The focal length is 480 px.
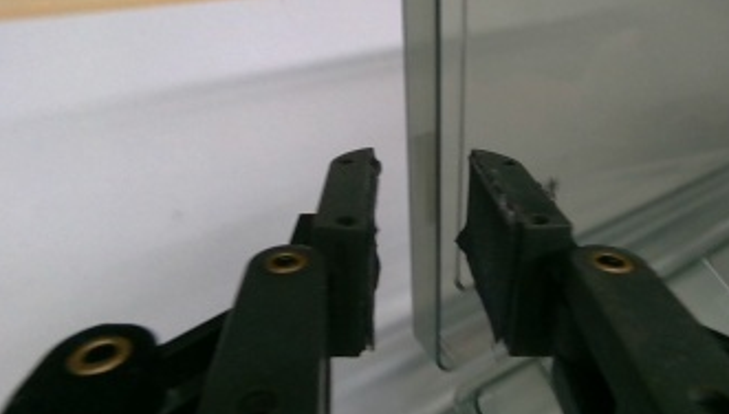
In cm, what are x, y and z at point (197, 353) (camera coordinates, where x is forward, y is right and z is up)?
(7.1, -2.4, -2.1)

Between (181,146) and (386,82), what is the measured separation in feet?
0.312

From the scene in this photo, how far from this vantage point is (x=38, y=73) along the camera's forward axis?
0.614ft

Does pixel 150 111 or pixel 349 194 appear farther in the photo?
pixel 150 111

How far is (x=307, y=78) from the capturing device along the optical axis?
213 millimetres

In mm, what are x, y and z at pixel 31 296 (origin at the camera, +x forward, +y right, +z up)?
(145, -97, -26)

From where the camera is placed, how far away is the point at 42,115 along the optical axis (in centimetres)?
17.7

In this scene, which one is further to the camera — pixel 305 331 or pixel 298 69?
pixel 298 69

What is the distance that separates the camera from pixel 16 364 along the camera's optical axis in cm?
13.6

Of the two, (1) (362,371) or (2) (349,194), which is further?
(1) (362,371)

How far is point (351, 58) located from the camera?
22.6 cm

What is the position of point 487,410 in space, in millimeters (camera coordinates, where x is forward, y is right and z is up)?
(151, 39, -64)

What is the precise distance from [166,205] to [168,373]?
0.365 feet

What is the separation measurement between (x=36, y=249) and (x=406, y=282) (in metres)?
0.118

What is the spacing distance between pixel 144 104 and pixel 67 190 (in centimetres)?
4.4

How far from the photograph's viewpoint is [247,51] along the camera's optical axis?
0.215 meters

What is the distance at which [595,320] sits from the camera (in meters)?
0.059

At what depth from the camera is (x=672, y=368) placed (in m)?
0.049

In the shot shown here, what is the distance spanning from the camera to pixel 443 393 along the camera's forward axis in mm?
152

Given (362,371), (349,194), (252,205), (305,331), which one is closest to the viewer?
(305,331)

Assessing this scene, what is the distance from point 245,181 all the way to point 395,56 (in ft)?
0.335

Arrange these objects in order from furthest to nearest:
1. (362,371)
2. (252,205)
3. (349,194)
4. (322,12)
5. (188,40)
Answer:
(322,12), (188,40), (252,205), (362,371), (349,194)
